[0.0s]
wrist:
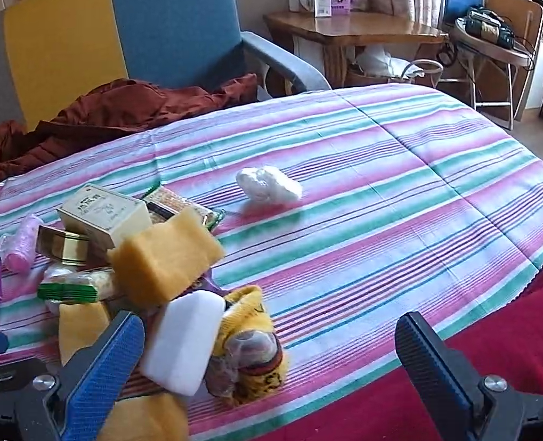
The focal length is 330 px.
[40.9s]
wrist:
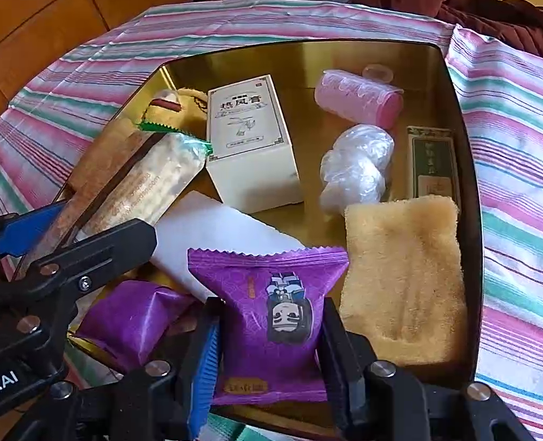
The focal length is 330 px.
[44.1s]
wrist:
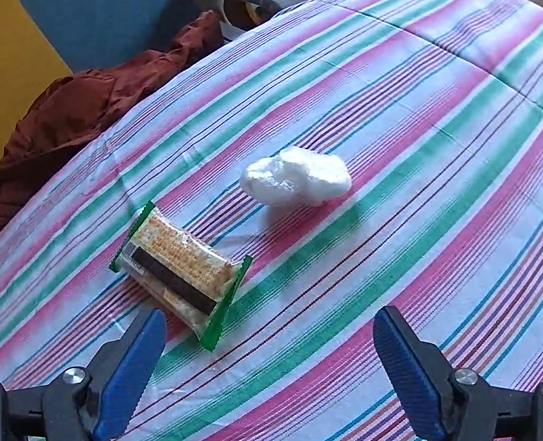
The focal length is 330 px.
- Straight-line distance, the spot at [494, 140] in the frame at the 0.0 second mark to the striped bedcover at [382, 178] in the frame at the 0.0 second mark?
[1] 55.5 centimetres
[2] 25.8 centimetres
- 2
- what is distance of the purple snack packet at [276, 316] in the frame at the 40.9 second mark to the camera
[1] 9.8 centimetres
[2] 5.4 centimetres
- 1
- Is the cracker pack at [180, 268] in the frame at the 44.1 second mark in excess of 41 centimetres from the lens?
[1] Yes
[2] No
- 2
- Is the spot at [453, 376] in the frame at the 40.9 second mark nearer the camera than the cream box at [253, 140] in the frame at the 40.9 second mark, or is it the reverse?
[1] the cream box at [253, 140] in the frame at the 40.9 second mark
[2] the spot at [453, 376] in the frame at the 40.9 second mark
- 2
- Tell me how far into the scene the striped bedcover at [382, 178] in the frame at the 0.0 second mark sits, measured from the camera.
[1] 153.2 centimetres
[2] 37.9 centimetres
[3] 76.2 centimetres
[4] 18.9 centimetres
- 2
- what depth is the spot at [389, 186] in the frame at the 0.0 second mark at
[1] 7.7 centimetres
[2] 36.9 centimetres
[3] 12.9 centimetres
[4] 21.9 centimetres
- 2
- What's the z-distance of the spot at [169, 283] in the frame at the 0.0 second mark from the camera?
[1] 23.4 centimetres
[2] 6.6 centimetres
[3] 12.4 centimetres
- 1
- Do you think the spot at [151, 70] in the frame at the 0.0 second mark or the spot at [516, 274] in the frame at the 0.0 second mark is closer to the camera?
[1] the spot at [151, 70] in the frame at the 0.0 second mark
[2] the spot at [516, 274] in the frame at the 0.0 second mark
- 2
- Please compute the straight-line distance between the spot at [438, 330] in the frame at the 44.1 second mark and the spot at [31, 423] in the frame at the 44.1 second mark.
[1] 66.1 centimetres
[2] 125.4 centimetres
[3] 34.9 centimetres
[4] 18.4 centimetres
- 4
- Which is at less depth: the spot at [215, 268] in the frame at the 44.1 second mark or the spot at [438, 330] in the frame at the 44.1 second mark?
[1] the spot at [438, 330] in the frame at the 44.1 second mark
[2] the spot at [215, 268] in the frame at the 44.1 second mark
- 1
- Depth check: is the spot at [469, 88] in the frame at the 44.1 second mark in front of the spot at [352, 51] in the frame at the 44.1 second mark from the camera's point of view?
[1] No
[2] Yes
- 2
